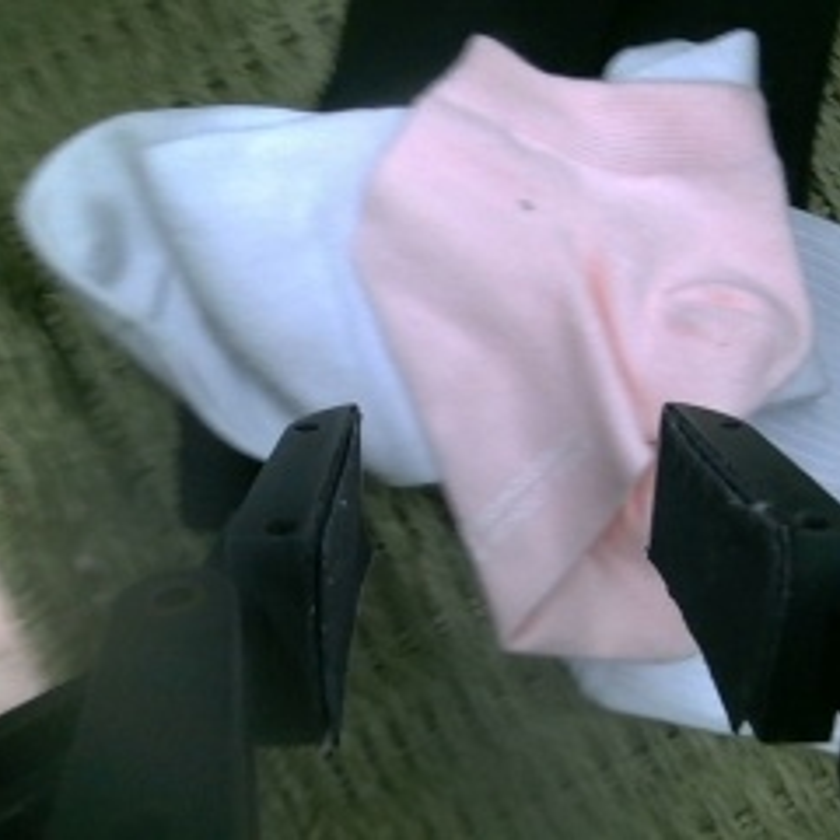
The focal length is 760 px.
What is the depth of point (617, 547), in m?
0.151
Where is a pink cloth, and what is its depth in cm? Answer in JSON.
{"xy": [575, 246], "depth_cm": 14.8}
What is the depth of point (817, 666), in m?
0.072
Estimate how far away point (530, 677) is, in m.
0.186
